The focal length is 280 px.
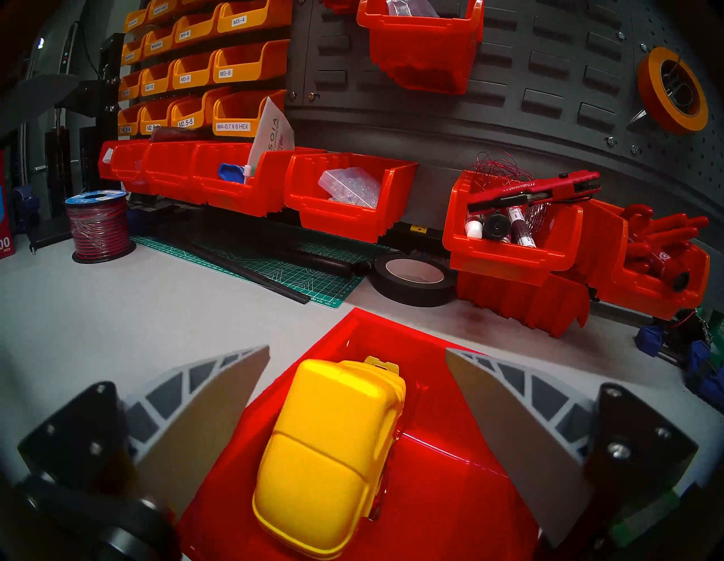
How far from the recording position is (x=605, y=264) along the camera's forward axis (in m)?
0.197

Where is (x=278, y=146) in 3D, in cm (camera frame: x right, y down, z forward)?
(-10.5, -17.7, 35.7)

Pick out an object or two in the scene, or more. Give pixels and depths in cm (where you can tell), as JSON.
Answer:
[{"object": "black tape roll", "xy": [410, 280], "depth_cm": 33.7}, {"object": "yellow tape measure", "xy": [333, 450], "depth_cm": 7.9}, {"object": "storage box", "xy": [438, 465], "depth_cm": 15.4}, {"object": "green cutting mat", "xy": [273, 266], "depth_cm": 38.2}, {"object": "wire spool", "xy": [100, 225]}]

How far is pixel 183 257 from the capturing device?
376 millimetres

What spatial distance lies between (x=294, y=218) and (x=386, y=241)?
19.1 cm

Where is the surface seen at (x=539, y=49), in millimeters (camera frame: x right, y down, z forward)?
(227, -284, 272)

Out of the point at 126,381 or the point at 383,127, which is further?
the point at 383,127

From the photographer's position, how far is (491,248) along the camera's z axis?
8.43 inches

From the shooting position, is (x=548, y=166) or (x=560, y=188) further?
(x=548, y=166)

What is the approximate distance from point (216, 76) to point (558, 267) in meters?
0.486

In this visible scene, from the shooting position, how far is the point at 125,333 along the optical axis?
0.221m

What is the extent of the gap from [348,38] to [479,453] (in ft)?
1.615

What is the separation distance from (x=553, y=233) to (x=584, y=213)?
8.6 cm

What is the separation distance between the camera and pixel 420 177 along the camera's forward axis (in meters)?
0.360

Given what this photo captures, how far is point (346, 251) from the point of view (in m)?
0.468

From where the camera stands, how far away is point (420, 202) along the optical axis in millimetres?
372

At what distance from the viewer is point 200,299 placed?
29.0 centimetres

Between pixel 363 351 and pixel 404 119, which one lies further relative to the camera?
pixel 404 119
